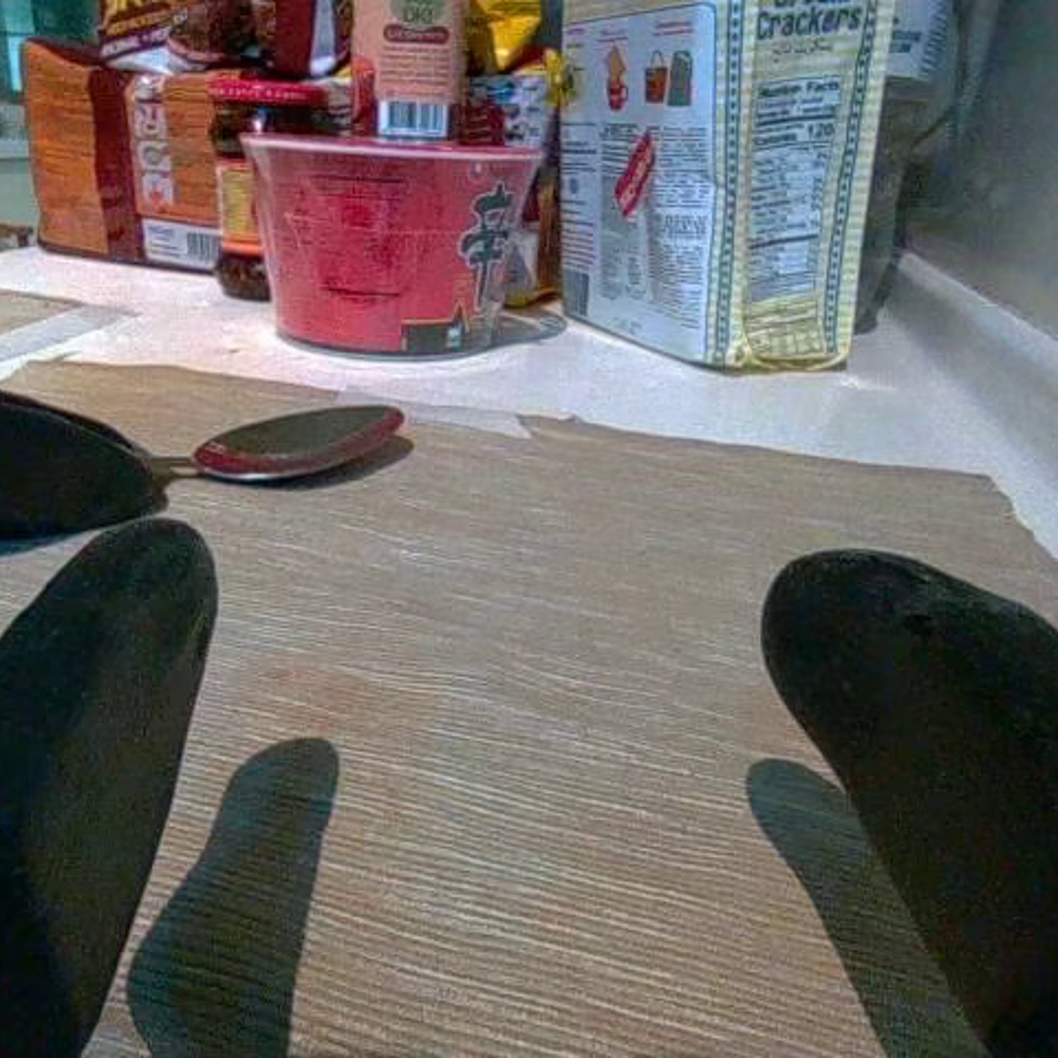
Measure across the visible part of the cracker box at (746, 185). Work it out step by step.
Actual size ≈ 14.2 cm
Edge pixels: (563, 185), (871, 185)
Size in the image = 871 - 563 = 308 px
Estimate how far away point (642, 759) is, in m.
0.14
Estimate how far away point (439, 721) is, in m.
0.15
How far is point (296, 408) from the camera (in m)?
0.30
